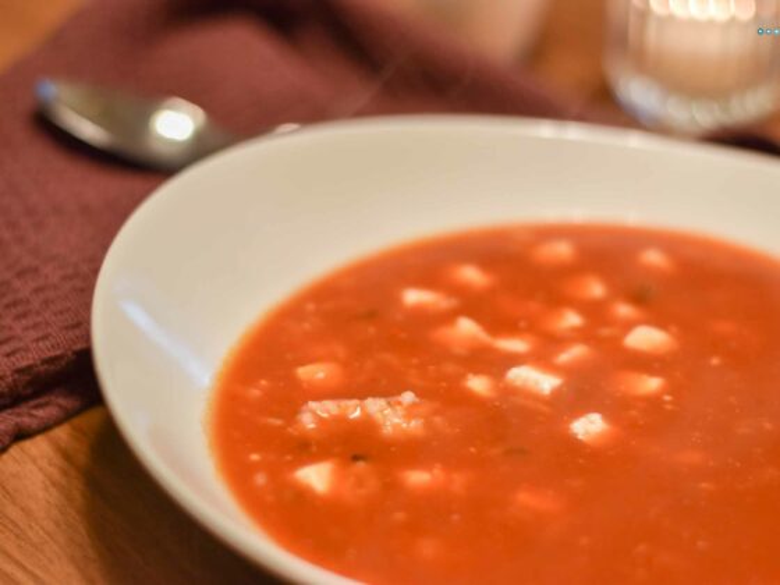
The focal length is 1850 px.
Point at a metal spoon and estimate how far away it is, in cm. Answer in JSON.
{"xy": [135, 124], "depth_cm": 65.2}
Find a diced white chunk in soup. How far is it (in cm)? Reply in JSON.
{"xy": [364, 410], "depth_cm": 51.7}
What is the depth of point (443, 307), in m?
0.57
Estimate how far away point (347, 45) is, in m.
0.75
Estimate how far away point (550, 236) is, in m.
0.62
